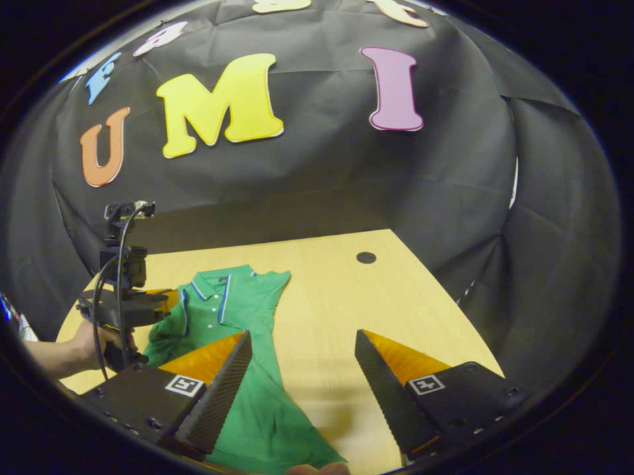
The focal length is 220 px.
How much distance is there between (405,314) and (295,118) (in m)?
0.56

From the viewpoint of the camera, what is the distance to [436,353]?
28.2cm

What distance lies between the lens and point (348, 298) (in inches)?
17.01

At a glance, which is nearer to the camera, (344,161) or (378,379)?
(378,379)

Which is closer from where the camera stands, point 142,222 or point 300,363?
point 300,363

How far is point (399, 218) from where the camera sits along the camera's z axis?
2.130 ft

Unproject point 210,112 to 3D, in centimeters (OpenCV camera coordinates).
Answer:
(-26.2, -36.6, 39.5)

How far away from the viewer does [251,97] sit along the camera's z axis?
0.39 m

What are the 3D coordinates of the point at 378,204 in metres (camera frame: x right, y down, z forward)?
(0.189, -0.113, 0.618)

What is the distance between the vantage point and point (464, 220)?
559mm

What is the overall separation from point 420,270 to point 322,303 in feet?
0.90

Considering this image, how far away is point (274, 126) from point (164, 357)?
0.62 meters

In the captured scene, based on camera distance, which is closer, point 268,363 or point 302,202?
point 268,363

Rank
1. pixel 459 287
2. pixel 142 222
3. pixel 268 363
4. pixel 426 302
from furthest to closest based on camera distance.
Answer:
pixel 459 287
pixel 142 222
pixel 426 302
pixel 268 363

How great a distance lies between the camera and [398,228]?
0.67 metres

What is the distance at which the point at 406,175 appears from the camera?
1.825 ft

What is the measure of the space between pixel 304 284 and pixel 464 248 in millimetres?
545

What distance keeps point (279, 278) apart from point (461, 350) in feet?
1.47

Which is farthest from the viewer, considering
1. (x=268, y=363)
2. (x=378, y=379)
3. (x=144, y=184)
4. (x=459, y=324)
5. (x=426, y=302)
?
(x=144, y=184)

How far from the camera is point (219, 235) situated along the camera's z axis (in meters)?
0.60

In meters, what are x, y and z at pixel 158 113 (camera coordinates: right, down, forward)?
(-0.436, -0.406, 0.362)

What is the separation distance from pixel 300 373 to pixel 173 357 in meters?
0.24

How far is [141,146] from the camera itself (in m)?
0.40
